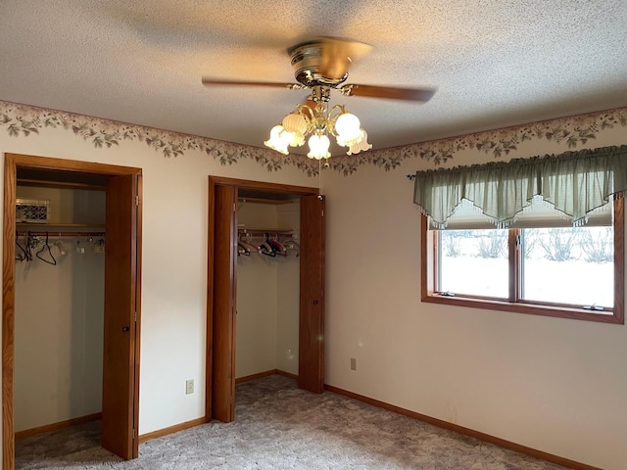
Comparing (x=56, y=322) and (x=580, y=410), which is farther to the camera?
(x=56, y=322)

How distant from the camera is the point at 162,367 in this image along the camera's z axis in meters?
3.64

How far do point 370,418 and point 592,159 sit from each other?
2.63m

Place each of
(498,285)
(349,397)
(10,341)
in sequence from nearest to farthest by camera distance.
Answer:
1. (10,341)
2. (498,285)
3. (349,397)

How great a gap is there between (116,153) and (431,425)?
129 inches

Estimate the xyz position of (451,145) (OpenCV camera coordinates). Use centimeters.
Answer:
(112, -73, 379)

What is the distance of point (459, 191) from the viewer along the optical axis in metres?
3.68

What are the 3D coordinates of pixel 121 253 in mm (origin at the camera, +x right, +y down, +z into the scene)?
(-1394, 132, 3393)

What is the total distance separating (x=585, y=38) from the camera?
74.7 inches

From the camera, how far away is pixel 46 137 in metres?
3.07

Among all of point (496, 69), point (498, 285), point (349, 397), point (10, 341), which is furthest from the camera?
point (349, 397)

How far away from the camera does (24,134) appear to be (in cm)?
299

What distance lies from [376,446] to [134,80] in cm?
295

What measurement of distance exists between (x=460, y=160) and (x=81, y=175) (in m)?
2.99

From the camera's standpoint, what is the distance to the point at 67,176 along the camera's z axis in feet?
12.0

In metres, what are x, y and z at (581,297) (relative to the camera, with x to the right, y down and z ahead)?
(1.83, 0.43, 3.19)

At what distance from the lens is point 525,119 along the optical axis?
10.6 ft

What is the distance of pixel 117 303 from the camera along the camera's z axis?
3.43 metres

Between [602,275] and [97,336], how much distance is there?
3973 millimetres

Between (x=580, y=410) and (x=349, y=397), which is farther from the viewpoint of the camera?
(x=349, y=397)

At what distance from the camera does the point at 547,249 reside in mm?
3340

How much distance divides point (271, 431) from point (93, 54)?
2.97 meters

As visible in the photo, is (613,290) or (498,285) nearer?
(613,290)
